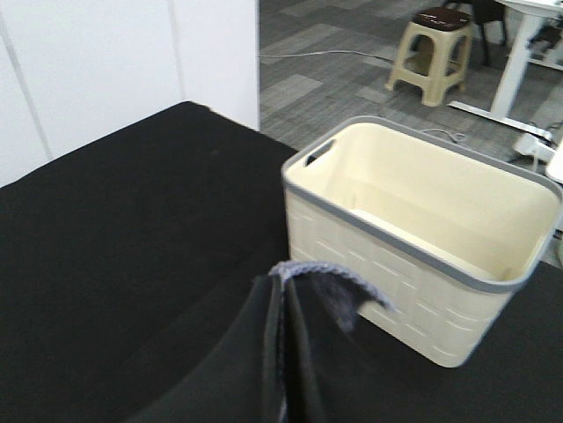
> What's the range from the camera to the spot at (128,36)?
A: 1059 mm B: 4176 mm C: 2103 mm
A
> What's the depth to the spot at (127,47)?
A: 275 mm B: 1067 mm C: 542 mm
B
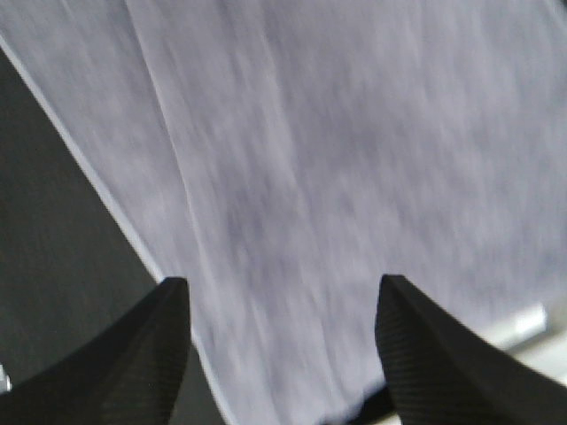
> What's the range from the camera to the spot at (231,329)?
A: 127 mm B: 279 mm
B
> What's the depth to the spot at (515,188)?
A: 495 mm B: 283 mm
B
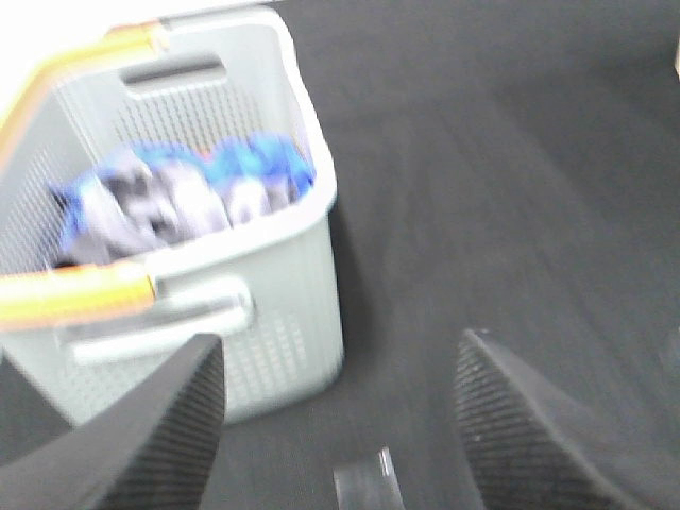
> What's the range from the camera to the spot at (213,131)?
A: 346 mm B: 636 mm
B
> What's the depth to the spot at (468,477)?
A: 180 mm B: 380 mm
B
